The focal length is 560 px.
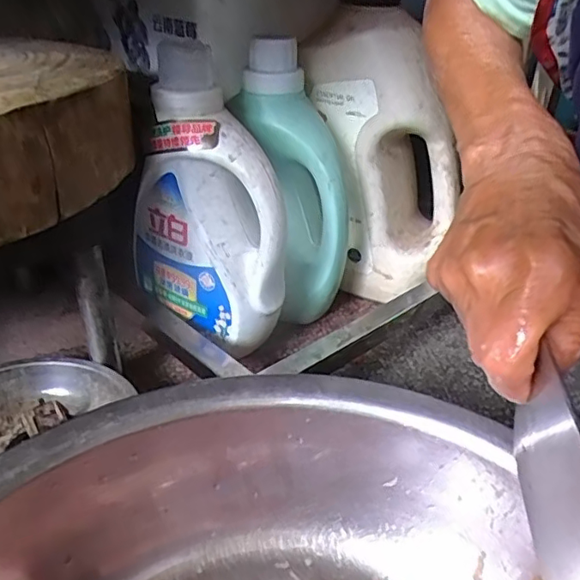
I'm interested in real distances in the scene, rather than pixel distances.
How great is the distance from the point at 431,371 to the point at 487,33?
347 millimetres

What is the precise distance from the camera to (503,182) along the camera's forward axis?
0.266 metres

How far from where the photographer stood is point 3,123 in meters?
0.342

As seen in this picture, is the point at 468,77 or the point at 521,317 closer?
the point at 521,317

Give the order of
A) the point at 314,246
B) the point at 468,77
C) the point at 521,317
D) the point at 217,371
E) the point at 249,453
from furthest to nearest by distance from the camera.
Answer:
the point at 314,246 > the point at 217,371 > the point at 249,453 > the point at 468,77 > the point at 521,317

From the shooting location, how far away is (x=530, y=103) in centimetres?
29.2

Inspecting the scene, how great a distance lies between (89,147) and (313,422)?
0.831ft

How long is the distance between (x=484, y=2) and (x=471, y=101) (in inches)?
3.05

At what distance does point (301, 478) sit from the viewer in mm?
398

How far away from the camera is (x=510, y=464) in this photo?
0.344m

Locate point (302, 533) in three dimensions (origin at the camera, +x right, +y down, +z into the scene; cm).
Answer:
(0.9, 17.2, 39.9)

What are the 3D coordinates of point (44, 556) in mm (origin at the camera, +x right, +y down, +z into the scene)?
(-150, 163, 345)

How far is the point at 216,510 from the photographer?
393 millimetres

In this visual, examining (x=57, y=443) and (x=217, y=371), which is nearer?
(x=57, y=443)

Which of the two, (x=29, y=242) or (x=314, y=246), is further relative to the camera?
(x=314, y=246)

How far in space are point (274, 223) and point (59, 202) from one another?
17.4 cm

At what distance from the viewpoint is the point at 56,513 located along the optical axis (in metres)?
0.342

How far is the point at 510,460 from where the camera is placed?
1.126 ft

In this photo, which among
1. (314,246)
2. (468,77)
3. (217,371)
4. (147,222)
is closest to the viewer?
(468,77)

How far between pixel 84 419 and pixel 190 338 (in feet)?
0.643

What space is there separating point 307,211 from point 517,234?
38.6 centimetres

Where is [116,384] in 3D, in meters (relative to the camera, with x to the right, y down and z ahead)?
(-0.156, 0.085, 0.508)

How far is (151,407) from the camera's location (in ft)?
1.199
